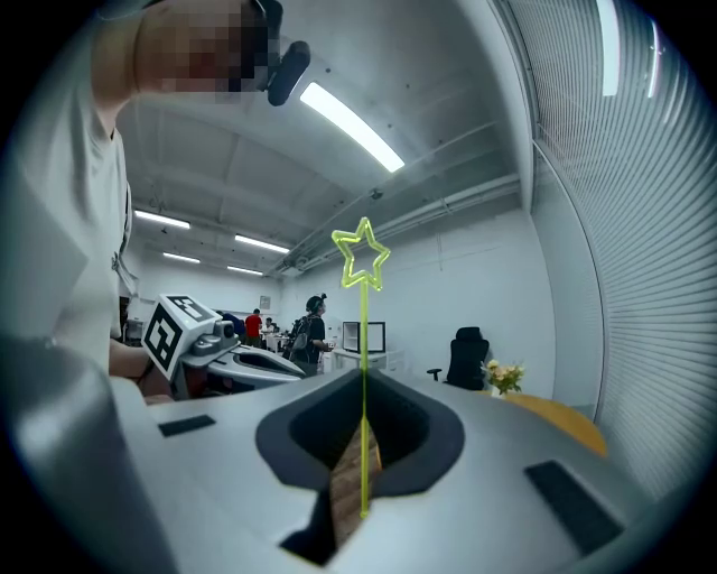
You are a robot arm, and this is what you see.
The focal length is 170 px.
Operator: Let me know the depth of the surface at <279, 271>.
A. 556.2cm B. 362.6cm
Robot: A.
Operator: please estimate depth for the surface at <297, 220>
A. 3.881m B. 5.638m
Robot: A.
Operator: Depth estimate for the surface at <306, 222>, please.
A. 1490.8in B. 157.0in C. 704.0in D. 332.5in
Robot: B.
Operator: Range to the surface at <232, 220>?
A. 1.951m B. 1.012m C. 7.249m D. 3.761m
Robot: D.
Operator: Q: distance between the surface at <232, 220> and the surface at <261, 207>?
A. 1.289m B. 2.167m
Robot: A.
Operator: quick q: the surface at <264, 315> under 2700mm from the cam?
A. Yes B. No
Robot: B.
